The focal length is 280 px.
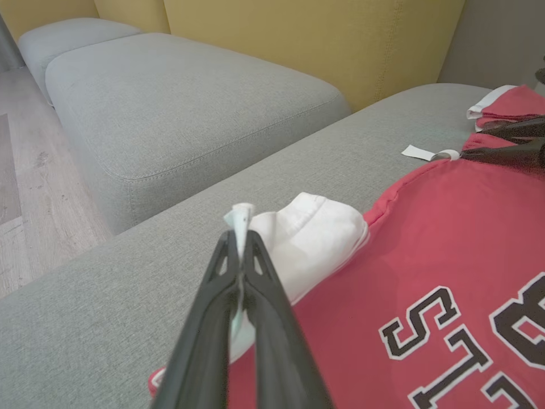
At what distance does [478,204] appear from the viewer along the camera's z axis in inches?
10.91

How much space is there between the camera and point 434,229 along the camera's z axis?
25.2cm

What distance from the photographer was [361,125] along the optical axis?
44.6cm

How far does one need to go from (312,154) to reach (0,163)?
4.646 feet

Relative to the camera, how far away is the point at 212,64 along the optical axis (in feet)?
2.37

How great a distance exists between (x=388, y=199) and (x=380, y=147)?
130 mm

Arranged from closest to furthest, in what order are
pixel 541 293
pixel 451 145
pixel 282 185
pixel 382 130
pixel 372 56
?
pixel 541 293, pixel 282 185, pixel 451 145, pixel 382 130, pixel 372 56

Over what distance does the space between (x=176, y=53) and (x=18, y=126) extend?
3.923ft

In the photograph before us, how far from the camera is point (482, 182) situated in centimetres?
30.3

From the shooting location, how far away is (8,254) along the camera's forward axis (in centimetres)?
69.8

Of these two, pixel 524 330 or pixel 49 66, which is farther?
pixel 49 66

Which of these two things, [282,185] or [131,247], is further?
[282,185]

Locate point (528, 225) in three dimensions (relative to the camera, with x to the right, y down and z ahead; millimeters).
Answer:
(220, 19, 256)

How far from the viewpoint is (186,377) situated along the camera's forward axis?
0.167 feet

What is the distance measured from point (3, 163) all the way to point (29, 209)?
45.7 cm

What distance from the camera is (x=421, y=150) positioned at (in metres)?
0.36

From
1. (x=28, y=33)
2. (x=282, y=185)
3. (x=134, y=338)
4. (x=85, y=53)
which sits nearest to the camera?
(x=134, y=338)

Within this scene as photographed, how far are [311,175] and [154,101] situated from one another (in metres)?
0.41

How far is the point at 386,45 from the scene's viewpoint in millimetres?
631

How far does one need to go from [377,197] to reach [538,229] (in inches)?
5.16

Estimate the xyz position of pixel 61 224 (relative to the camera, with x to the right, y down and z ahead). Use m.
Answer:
(-0.663, 0.062, 0.788)

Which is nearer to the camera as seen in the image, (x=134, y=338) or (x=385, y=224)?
(x=134, y=338)

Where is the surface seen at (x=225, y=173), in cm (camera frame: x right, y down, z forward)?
(-8.3, -5.4, 48.3)
